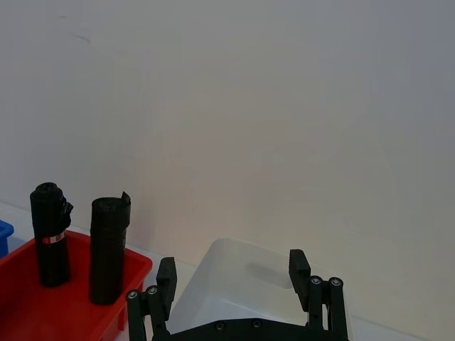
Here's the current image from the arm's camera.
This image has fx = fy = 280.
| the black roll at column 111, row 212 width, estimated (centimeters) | 4.3 |
